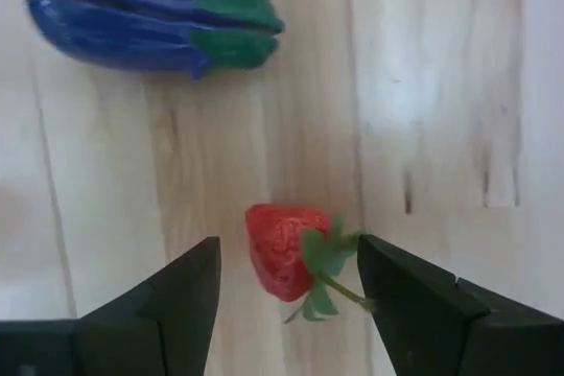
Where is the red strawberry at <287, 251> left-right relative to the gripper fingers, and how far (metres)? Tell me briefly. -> Something like 0.002 m left.
